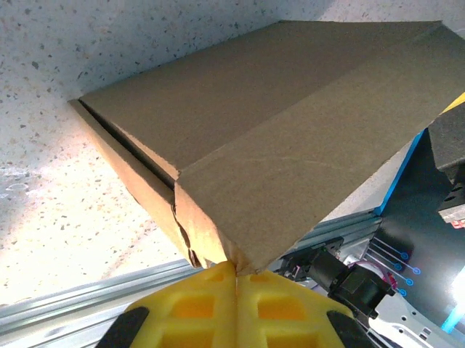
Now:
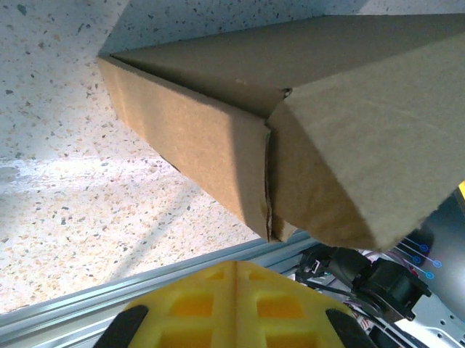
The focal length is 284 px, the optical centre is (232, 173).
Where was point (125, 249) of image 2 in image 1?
[115, 252]
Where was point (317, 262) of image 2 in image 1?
[297, 267]
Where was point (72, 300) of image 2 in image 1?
[67, 295]
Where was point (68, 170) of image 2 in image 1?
[68, 185]
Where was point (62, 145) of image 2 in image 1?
[63, 166]
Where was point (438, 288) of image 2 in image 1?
[416, 293]
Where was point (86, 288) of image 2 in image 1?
[80, 285]
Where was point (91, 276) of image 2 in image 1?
[85, 274]
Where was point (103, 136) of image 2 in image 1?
[97, 158]
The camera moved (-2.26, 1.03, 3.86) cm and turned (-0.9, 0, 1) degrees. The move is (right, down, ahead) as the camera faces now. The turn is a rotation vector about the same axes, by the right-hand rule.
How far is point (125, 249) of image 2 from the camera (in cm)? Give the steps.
Same point in image 1: (115, 252)
Lens distortion: small
Corrected for the turn = (115, 252) rotated by (0.9, 0, -1) degrees = (117, 249)
Shift in x = 117 − 125 = -8 px, too small to triangulate
Depth by eye ≈ 23.2 cm
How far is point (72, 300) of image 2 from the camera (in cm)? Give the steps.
Same point in image 1: (67, 295)
Lens distortion: small
Corrected for the turn = (67, 295) rotated by (0.9, 0, -1) degrees = (70, 293)
Shift in y = 293 − 300 = -7 px, too small to triangulate
Depth by eye ≈ 22.2 cm
